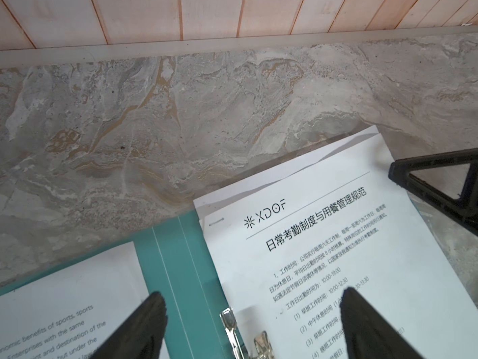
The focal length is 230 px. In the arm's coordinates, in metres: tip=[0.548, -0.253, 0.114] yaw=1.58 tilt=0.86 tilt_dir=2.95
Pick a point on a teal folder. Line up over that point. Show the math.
Teal folder: pixel (179, 272)
Going straight down, the gripper lands at: (223, 286)
Error right in the image ≈ -0.034 m
Error up in the image ≈ 0.009 m
Image right, in the arm's axes = (cos(yaw), sin(yaw)) = (cos(1.58), sin(1.58)) = (-0.009, 1.000)
Image up, in the arm's axes = (-sin(yaw), cos(yaw)) = (-1.000, -0.009)
Move = error right × image right + error up × image up = -0.034 × (-0.009, 1.000) + 0.009 × (-1.000, -0.009) = (-0.009, -0.034) m
Goal = tip + move = (0.548, -0.253) + (-0.009, -0.034) = (0.539, -0.287) m
Length of the move = √((-0.009)² + (-0.034)²) = 0.035 m
Lined up before the move (within 0.02 m)? 0.035 ≥ 0.02, so no
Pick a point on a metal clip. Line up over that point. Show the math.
Metal clip: pixel (228, 318)
Going straight down, the gripper lands at: (223, 286)
Error right in the image ≈ 0.006 m
Error up in the image ≈ -0.022 m
Image right, in the arm's axes = (cos(yaw), sin(yaw)) = (cos(1.58), sin(1.58)) = (-0.009, 1.000)
Image up, in the arm's axes = (-sin(yaw), cos(yaw)) = (-1.000, -0.009)
Move = error right × image right + error up × image up = 0.006 × (-0.009, 1.000) + (-0.022) × (-1.000, -0.009) = (0.022, 0.006) m
Goal = tip + move = (0.548, -0.253) + (0.022, 0.006) = (0.570, -0.247) m
Length of the move = √(0.022² + 0.006²) = 0.023 m
Lined up before the move (within 0.02 m)? 0.023 ≥ 0.02, so no
